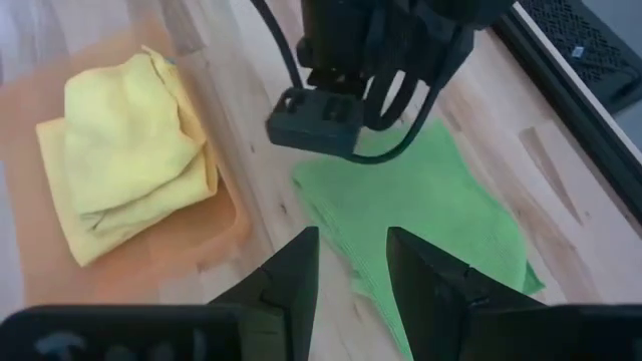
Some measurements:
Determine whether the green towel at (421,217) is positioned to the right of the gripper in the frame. Yes.
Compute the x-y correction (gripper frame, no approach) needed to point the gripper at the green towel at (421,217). Right by 8.6 centimetres / down by 8.8 centimetres.
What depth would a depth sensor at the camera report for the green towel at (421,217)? 31.9 centimetres.
